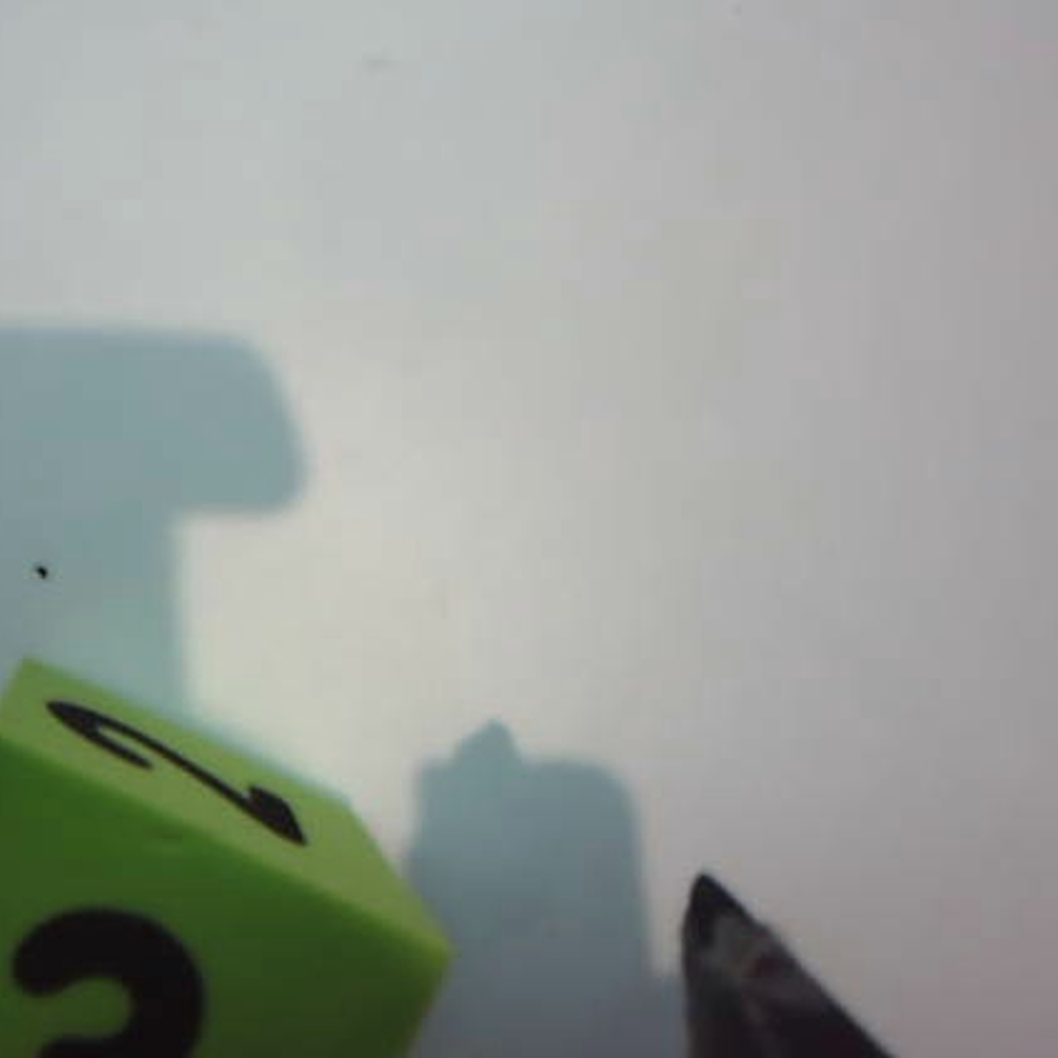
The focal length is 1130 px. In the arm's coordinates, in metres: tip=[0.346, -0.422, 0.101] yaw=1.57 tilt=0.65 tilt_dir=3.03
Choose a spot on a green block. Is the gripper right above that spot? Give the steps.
Green block: pixel (143, 909)
Spot straight below the gripper: (252, 898)
Gap right in the image ≈ -0.010 m
Gap up in the image ≈ -0.001 m
Image right, in the arm's axes = (cos(yaw), sin(yaw)) = (cos(1.57), sin(1.57)) = (0.001, 1.000)
Image up, in the arm's axes = (-sin(yaw), cos(yaw)) = (-1.000, 0.001)
Move = gap right · image right + gap up · image up = -0.010 · (0.001, 1.000) + (-0.001) · (-1.000, 0.001) = (0.001, -0.010) m
Target = tip + move = (0.346, -0.422) + (0.001, -0.010) = (0.347, -0.432) m
Distance to move = √(0.001² + (-0.010)²) = 0.010 m
Lined up (within 0.02 m)? 0.010 < 0.02, so yes
